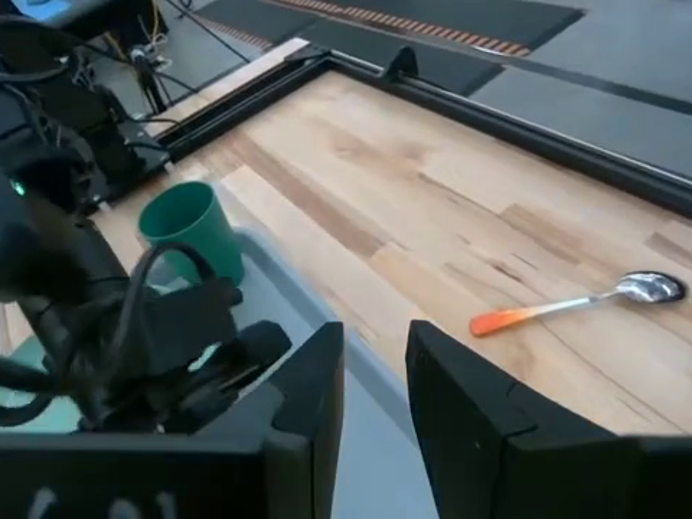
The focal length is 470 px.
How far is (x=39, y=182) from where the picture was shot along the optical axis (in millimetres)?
247

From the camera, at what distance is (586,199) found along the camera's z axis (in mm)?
467

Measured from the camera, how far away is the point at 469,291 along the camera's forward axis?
42.9cm

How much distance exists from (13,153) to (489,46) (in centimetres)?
303.1

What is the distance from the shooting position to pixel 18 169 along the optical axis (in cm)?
24.8

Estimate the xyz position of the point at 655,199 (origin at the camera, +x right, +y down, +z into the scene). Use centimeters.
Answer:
(28.7, -5.6, 44.1)

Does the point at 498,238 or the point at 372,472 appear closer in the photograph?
the point at 372,472

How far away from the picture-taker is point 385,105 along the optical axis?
68.7cm

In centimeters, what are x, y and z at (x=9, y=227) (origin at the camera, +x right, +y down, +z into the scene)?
(-13.2, -1.3, 17.7)

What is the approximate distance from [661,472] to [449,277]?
16.37 inches

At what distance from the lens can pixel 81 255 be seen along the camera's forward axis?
0.228 meters

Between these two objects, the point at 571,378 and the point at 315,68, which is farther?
the point at 315,68

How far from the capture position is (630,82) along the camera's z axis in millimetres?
2207

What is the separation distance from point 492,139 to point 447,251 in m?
0.188

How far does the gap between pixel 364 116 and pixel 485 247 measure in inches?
12.64

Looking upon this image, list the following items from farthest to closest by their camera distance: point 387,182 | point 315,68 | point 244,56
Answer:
point 244,56 > point 315,68 > point 387,182

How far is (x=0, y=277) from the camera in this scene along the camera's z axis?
180 millimetres

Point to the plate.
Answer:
[45,417]
